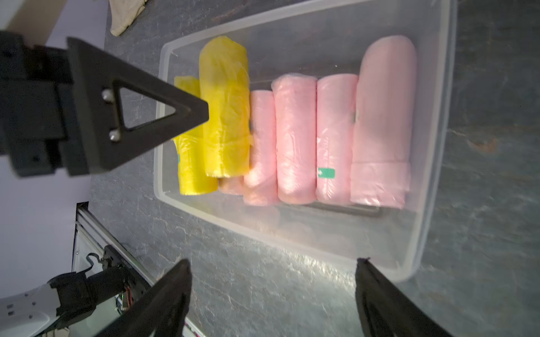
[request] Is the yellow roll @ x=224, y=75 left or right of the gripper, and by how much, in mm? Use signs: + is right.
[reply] -49
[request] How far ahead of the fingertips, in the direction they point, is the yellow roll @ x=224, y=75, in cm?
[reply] 14.6
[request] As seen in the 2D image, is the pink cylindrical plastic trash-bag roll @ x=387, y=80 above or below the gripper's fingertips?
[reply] Above
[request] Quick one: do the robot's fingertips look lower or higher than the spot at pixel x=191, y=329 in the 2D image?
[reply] Higher
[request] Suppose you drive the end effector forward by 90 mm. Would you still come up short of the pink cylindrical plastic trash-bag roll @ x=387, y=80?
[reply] Yes
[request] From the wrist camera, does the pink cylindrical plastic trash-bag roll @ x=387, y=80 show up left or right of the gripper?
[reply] right
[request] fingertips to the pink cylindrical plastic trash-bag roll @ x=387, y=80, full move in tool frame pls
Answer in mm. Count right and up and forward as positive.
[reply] (97, 76, 111)
